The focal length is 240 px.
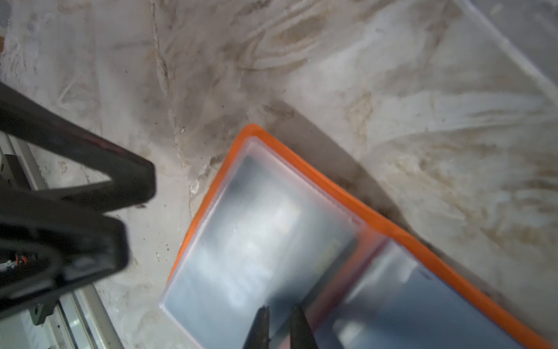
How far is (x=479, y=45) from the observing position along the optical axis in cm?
8.1

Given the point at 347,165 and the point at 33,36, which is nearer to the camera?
the point at 347,165

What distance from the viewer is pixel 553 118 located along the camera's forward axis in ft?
0.234

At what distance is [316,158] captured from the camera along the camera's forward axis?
10.7cm

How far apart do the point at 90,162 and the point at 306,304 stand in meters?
0.091

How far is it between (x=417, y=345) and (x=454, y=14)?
108 mm

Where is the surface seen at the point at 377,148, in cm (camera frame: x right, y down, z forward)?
(4.0, -1.0, 9.5)

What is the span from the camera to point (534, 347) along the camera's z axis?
6.7 centimetres

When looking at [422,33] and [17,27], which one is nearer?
[422,33]

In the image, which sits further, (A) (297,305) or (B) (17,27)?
(B) (17,27)

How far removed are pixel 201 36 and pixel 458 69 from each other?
0.136 meters

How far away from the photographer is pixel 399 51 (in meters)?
0.093

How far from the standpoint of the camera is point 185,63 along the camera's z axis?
0.504 feet

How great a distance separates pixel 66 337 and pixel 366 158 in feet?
1.011

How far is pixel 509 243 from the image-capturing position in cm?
7.4

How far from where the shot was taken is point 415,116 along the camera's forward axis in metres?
0.089

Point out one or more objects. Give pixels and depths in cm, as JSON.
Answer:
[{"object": "card holder", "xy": [384, 225], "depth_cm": 8.3}]

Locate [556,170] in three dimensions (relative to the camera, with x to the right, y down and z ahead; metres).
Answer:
(0.083, -0.001, 0.070)
